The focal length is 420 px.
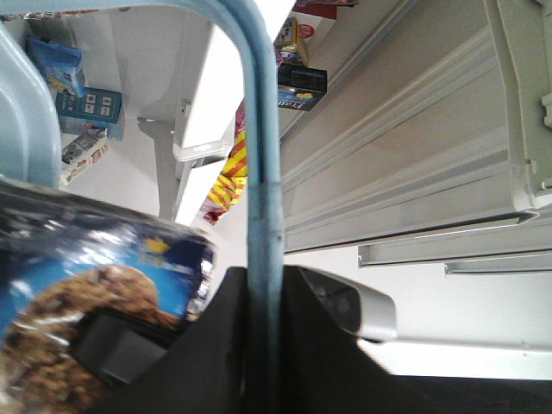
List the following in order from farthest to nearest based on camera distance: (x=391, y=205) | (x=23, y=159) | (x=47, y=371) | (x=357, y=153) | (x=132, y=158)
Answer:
(x=132, y=158), (x=357, y=153), (x=391, y=205), (x=23, y=159), (x=47, y=371)

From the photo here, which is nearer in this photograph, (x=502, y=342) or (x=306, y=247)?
(x=306, y=247)

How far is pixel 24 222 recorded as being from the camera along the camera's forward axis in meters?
0.16

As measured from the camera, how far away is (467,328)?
1480 millimetres

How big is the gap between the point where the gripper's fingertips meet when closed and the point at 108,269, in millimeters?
86

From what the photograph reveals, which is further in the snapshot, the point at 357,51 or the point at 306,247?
the point at 306,247

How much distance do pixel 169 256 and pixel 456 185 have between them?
0.40 m

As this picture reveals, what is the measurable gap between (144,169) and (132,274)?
120.0 cm

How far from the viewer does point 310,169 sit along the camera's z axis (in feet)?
3.15

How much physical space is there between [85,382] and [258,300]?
4.95 inches

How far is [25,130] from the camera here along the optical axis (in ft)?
0.76

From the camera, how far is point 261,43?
101 millimetres

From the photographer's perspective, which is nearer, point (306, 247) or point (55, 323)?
point (55, 323)

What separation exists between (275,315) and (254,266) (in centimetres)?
1.3

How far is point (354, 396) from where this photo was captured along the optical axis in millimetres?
63

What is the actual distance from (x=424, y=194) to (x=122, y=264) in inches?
18.03

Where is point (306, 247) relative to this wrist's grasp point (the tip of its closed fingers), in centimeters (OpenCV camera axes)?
(9.6, 10.9, 87.1)

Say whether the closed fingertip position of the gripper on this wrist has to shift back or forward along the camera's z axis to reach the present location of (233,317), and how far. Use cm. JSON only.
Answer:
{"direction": "back", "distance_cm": 3.1}

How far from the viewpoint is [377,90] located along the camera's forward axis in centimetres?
67.2

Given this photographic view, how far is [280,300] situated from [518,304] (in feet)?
5.72

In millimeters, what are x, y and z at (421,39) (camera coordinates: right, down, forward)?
(206, -198, 566)

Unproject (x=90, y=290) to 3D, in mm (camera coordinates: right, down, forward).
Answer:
(-74, 43, 180)

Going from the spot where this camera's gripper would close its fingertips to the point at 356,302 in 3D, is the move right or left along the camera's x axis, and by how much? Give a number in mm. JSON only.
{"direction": "right", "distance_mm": 55}

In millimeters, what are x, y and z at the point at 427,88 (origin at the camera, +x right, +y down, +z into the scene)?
(204, -126, 537)

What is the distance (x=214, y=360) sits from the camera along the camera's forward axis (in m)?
0.07

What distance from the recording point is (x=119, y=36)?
770 mm

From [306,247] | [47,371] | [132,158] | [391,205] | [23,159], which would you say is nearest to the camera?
[47,371]
